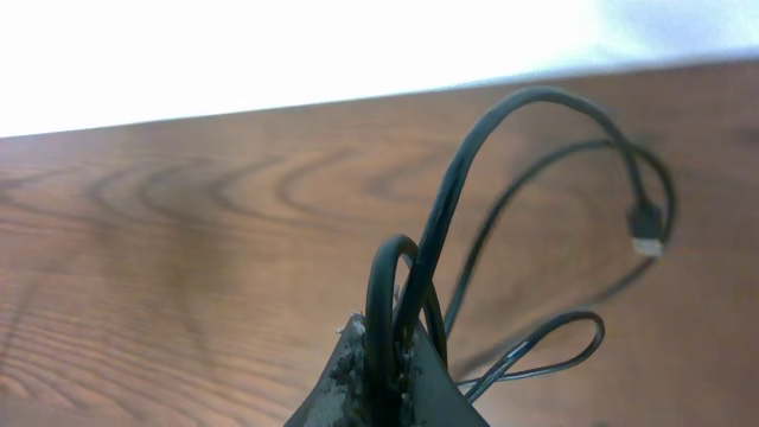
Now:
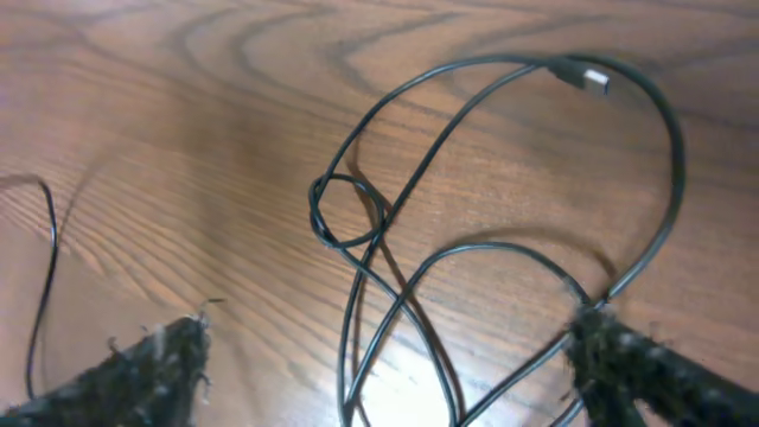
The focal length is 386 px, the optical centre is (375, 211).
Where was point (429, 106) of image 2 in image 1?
[276, 216]
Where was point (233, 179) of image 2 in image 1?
[145, 290]
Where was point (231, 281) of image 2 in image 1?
[148, 370]
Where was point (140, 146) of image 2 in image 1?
[64, 278]
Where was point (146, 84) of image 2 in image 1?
[69, 229]
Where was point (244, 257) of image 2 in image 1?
[157, 348]
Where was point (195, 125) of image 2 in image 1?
[112, 254]
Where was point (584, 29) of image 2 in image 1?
[355, 159]
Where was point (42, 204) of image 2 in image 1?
out of view
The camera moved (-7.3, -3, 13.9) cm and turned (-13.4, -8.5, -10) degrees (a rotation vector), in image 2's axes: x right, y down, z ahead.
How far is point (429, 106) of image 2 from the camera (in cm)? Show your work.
Match in image 1: (276, 216)
Lens distortion: small
Without the rotation = (276, 216) rotated by (13.4, 8.5, 10) degrees = (342, 113)
Shift in x = 342 - 429 = -87 px
Pixels from centre = 342 - 375 = -33 px
Depth = (focal length · move right - pixels from centre · move ahead) / shift = (386 · (-7.3) - (-33) · 13.9) / (-87) = (-2817.8 - (-458.7)) / (-87) = -2359.1 / (-87) = 27.1 cm
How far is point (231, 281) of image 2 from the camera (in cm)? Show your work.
Match in image 1: (148, 370)
Lens distortion: small
Without the rotation = (148, 370) rotated by (13.4, 8.5, 10) degrees = (215, 234)
Shift in y = 234 - 281 = -47 px
Pixels from centre = 234 - 211 = 23 px
Depth = (focal length · move down - pixels from centre · move ahead) / shift = (386 · (-3) - 23 · 13.9) / (-47) = (-1158 - 319.7) / (-47) = -1477.7 / (-47) = 31.4 cm
